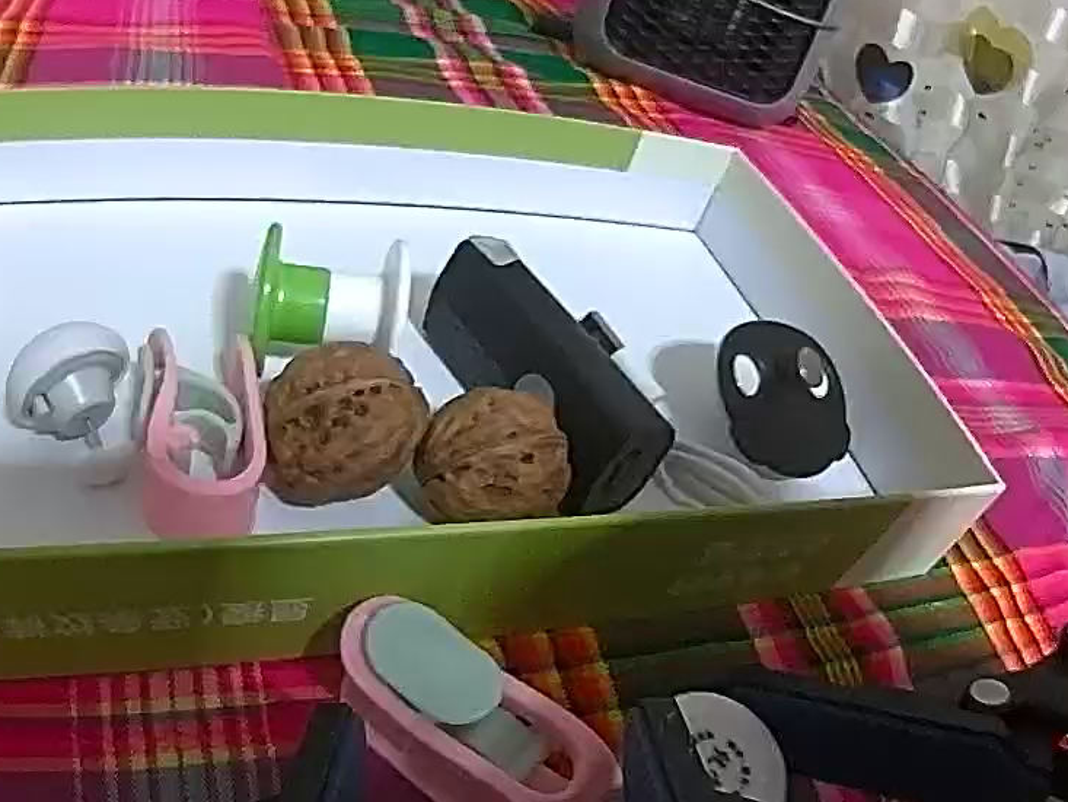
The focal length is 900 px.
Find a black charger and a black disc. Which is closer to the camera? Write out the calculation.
Black charger: at (545, 368), depth ≈ 19.2 cm
Black disc: at (778, 397), depth ≈ 21.4 cm
Compare the depths: 19.2 < 21.4
Answer: black charger
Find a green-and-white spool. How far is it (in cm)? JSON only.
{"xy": [327, 295], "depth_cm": 18.2}
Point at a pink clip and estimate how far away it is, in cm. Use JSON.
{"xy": [480, 747], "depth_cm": 13.1}
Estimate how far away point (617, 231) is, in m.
0.283
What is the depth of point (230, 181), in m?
0.231
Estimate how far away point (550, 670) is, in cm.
16.8
